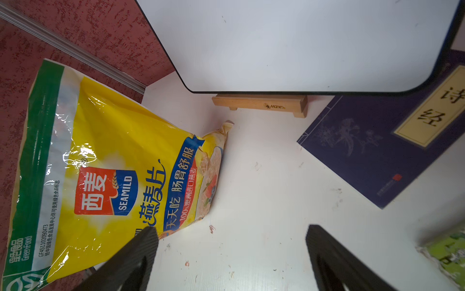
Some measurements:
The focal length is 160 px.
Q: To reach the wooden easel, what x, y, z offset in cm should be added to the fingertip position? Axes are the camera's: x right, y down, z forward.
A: [8.7, -10.5, 15.0]
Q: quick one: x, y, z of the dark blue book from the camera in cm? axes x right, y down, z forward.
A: [18.8, -0.4, 20.8]
